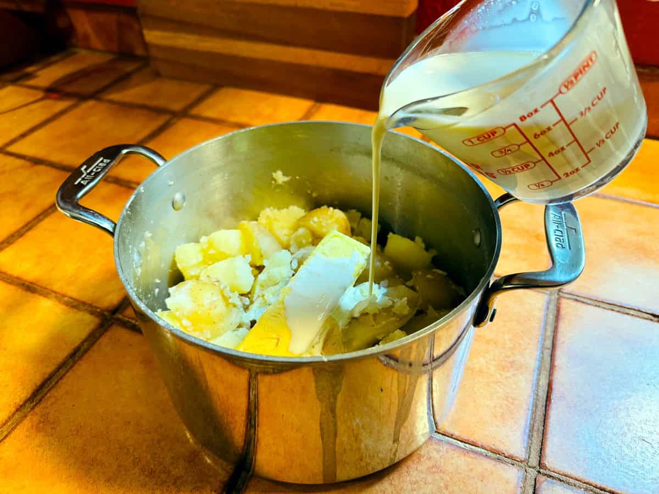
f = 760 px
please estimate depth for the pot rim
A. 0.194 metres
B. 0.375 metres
B
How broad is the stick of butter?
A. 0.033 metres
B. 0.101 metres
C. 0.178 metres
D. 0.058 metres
A
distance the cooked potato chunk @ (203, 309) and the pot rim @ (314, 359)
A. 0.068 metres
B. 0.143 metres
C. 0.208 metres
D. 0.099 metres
B
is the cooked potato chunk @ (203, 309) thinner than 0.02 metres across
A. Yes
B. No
B
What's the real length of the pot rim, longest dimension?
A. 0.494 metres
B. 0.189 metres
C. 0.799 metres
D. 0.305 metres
B
